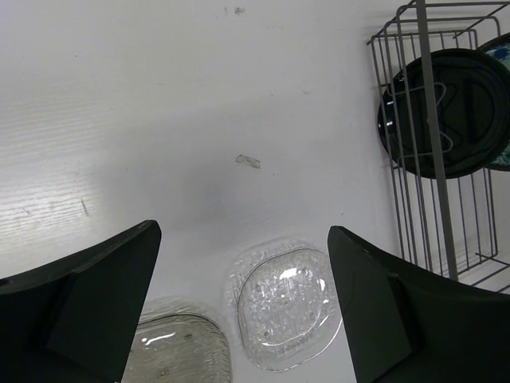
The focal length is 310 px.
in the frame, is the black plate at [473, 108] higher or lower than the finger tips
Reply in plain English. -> The black plate at [473, 108] is higher in the frame.
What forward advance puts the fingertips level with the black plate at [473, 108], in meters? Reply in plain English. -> Looking down the gripper's axis, the fingertips are behind the black plate at [473, 108] by 0.215 m.
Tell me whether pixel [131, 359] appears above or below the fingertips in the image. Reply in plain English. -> Pixel [131, 359] appears below the fingertips in the image.
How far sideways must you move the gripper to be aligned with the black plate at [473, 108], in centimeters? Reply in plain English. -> In the left-right direction, the black plate at [473, 108] is displaced from the claw by 24.9 cm to the right.
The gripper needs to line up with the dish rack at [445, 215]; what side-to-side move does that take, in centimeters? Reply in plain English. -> Seen from the wrist camera, the dish rack at [445, 215] is offset from the fingertips by 21.0 cm to the right.
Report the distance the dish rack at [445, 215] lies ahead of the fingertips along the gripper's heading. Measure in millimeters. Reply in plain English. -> Projected onto the approach axis, the distance from the fingertips to the dish rack at [445, 215] comes to 115 mm.
